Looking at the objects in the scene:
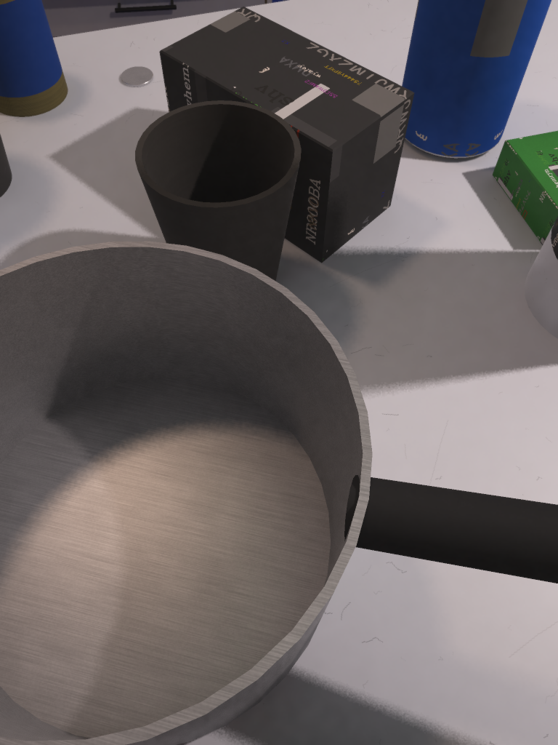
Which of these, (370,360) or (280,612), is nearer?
(280,612)

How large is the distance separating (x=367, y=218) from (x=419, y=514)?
237mm

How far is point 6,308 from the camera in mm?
239

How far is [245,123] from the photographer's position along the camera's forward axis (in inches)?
11.93

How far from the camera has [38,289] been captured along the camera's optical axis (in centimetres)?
24.1

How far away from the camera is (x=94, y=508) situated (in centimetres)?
27.4

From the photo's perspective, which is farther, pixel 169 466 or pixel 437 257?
pixel 437 257

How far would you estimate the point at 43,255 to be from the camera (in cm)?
23.3

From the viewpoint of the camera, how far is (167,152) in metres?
0.301

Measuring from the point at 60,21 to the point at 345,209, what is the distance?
159.2 centimetres

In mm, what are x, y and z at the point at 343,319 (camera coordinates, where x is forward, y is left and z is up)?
(338, -36, 30)

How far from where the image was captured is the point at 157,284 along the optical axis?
254 mm

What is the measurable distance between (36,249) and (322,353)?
22.5cm

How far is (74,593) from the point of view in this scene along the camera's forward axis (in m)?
0.254

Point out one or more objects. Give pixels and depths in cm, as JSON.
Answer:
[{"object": "box", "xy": [320, 108], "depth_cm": 31.2}, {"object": "cup", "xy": [222, 171], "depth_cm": 32.5}]

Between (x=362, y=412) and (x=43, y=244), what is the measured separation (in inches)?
10.03

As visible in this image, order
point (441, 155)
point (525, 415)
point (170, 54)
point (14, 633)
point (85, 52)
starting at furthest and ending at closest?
1. point (85, 52)
2. point (441, 155)
3. point (170, 54)
4. point (525, 415)
5. point (14, 633)

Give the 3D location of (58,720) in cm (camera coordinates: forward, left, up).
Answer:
(22.9, 8.3, -13.0)
